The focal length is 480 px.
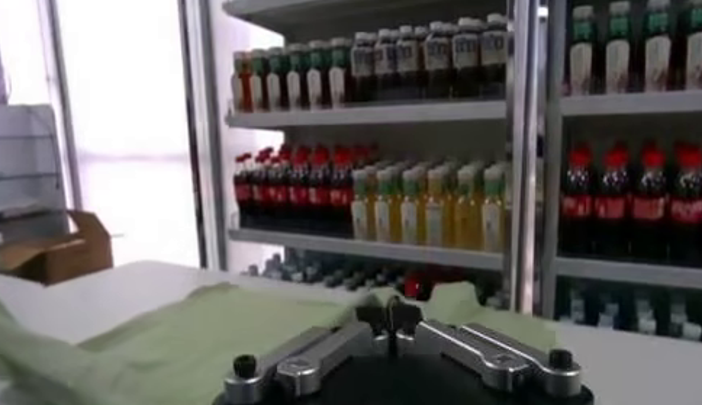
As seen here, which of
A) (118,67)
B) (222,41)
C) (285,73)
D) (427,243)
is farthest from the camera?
(118,67)

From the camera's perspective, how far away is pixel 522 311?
3.313ft

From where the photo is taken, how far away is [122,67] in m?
2.623

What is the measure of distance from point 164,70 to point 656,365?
2.495 meters

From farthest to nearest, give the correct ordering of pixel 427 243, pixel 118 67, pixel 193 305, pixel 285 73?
pixel 118 67 → pixel 285 73 → pixel 427 243 → pixel 193 305

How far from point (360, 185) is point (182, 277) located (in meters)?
0.580

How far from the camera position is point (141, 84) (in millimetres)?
2573

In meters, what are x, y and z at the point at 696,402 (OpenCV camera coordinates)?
(0.310, 0.179, 0.410)

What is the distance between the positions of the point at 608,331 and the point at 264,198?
1.084m

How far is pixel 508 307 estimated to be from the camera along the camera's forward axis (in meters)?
1.030

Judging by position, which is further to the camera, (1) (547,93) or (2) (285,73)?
(2) (285,73)

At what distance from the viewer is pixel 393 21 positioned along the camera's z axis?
147.6cm

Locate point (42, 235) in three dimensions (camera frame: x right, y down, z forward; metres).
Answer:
(-1.865, 0.203, 2.991)

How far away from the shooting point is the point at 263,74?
4.793 ft

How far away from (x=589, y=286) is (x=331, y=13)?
110.4 centimetres

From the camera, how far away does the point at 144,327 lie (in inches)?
23.47

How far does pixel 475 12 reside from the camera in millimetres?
1328

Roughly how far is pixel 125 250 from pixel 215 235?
759 millimetres

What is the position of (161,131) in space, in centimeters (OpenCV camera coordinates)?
(-98.0, -36.8, 255.0)

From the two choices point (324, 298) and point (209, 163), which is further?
point (209, 163)

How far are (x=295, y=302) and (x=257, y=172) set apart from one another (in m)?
0.868

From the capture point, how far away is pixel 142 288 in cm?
80.7

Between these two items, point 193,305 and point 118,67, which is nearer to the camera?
point 193,305
